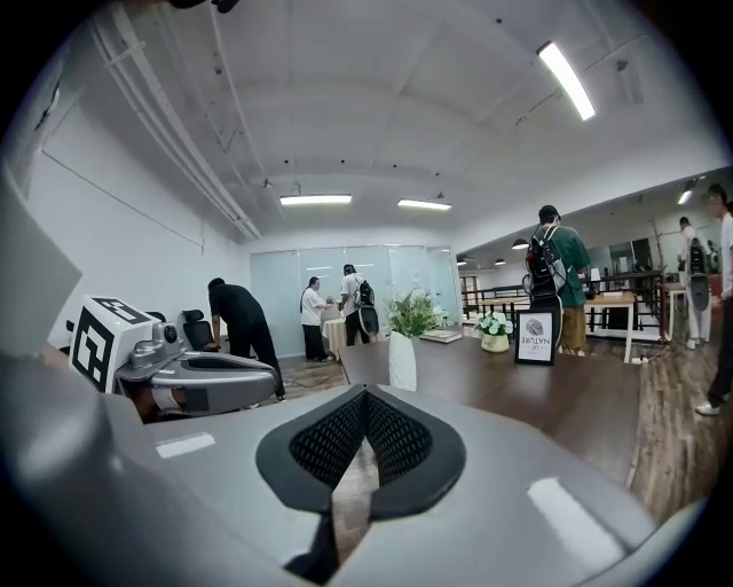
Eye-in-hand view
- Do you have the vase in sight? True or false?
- true
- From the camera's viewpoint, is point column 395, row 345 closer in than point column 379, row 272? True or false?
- true
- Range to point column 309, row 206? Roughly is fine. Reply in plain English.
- Seen from the camera, point column 309, row 206 lies at a depth of 3.6 m.
